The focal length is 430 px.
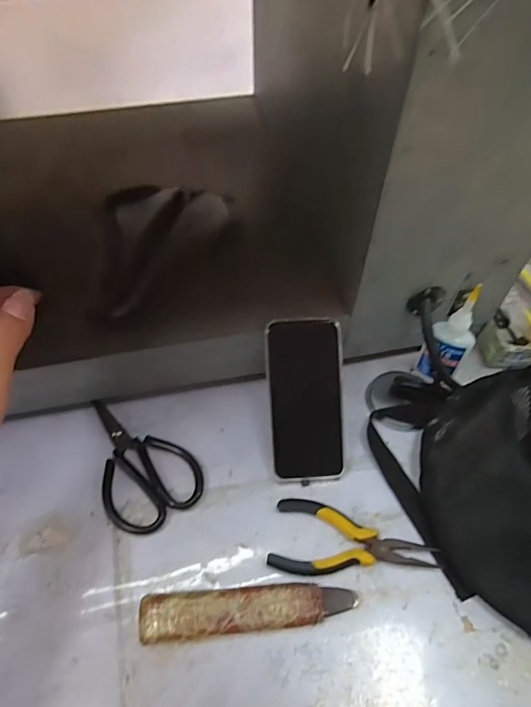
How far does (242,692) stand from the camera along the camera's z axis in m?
0.315

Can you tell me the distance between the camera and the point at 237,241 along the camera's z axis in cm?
51.8

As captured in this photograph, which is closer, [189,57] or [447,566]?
[447,566]

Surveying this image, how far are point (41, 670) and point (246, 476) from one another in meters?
0.249

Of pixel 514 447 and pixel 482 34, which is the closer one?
pixel 482 34

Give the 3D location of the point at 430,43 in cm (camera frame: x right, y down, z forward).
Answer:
(10.0, -18.2, 30.0)

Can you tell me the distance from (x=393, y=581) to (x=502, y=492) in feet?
0.423

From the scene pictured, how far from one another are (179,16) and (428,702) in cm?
95.3

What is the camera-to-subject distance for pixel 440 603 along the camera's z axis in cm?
35.9

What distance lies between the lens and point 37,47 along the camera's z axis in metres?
0.752

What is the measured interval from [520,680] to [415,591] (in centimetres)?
10.3

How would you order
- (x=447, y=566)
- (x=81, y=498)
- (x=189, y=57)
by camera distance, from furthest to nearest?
(x=189, y=57) → (x=81, y=498) → (x=447, y=566)

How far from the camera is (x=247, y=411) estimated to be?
48.4cm

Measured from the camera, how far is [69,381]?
1.388ft

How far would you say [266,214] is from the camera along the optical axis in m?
0.554

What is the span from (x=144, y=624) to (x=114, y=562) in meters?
0.070

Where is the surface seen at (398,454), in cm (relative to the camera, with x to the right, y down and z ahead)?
(14.4, 11.3, 45.7)

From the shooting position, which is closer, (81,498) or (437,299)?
(81,498)

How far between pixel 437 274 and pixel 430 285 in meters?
0.012

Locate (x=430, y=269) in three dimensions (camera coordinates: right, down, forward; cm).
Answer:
(16.0, -7.6, 44.2)

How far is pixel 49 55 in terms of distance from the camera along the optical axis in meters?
0.764

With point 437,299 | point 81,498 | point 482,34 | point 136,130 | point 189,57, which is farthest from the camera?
point 189,57

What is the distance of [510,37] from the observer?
30.0 cm
